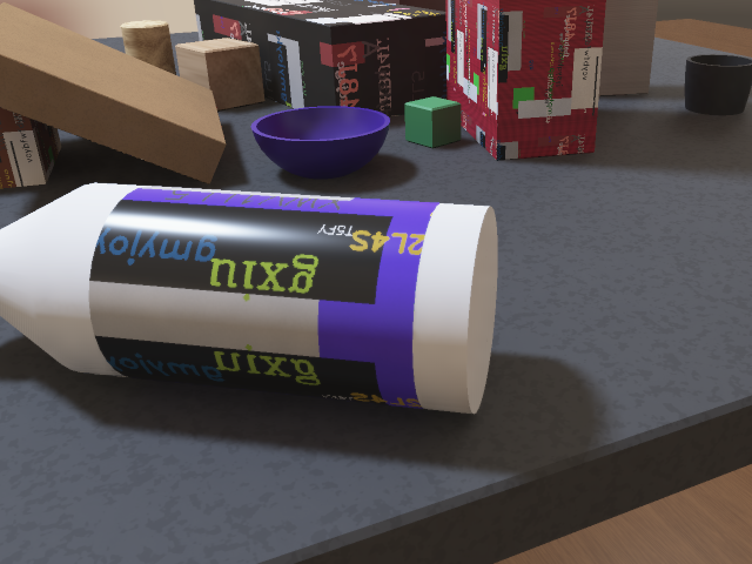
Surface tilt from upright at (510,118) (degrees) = 0
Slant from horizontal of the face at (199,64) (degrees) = 90
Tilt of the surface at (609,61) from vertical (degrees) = 0
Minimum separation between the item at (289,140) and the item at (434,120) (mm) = 35
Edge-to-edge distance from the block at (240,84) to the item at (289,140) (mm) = 139
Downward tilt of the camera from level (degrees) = 26
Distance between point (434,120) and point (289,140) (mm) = 112
